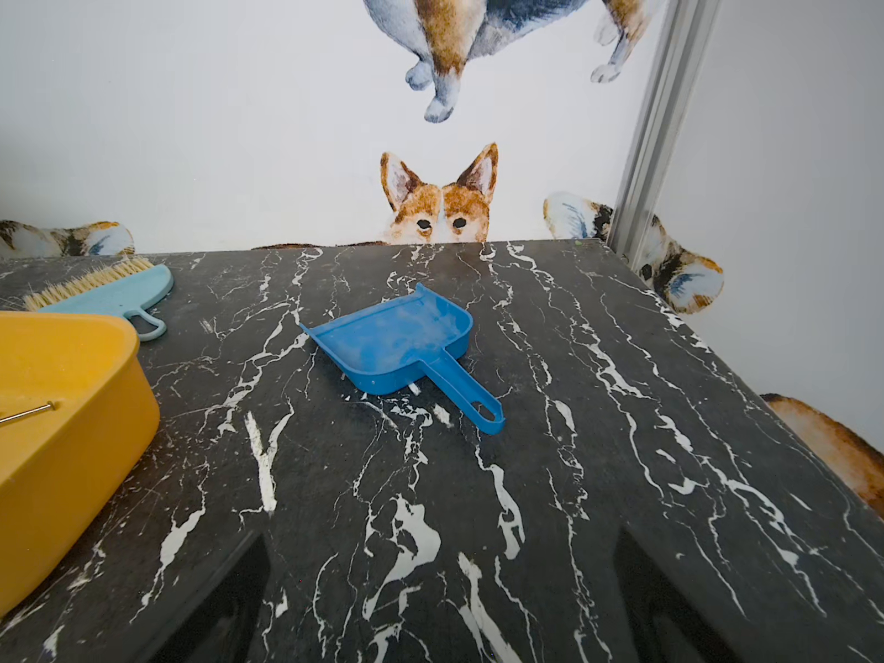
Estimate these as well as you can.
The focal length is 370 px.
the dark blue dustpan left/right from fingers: Left by 41mm
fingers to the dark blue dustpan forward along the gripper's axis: 223mm
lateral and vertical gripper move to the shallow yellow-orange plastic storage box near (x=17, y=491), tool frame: Left by 180mm; down by 37mm
